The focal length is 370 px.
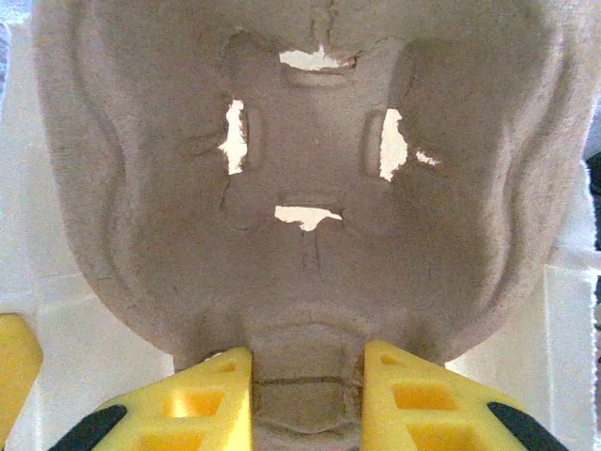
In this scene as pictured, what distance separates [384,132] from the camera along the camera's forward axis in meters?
0.107

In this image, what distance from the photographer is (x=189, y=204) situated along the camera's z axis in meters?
0.092

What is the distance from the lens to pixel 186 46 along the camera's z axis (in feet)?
0.268

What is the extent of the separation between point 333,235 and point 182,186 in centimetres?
4.5

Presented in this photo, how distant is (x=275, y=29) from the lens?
9.1 cm

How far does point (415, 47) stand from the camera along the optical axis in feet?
0.306

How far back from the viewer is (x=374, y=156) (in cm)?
10.9

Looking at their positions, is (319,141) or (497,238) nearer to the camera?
(497,238)

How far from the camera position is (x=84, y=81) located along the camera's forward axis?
0.067 m

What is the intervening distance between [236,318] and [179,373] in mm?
18

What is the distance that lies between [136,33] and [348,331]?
0.078 meters

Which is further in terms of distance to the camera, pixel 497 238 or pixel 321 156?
pixel 321 156

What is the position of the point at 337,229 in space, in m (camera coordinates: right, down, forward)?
(0.011, 0.001, 0.110)

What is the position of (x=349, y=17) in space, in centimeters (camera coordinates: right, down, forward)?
(1.1, -5.0, 8.7)

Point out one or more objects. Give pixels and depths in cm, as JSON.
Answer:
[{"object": "brown moulded-pulp cup carrier", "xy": [310, 187], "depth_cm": 11.0}]

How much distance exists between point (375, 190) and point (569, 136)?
0.172ft

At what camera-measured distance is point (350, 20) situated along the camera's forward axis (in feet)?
0.289
